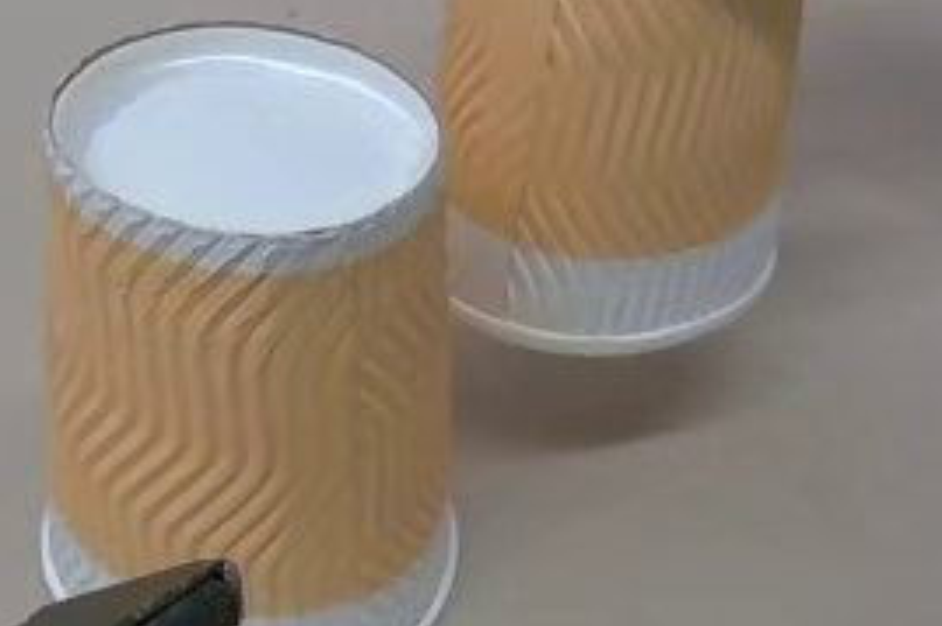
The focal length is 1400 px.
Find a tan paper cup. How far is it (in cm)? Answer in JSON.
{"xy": [246, 257], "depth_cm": 17.2}
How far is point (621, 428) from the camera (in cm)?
27.5
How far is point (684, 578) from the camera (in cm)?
25.2
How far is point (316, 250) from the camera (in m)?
0.174
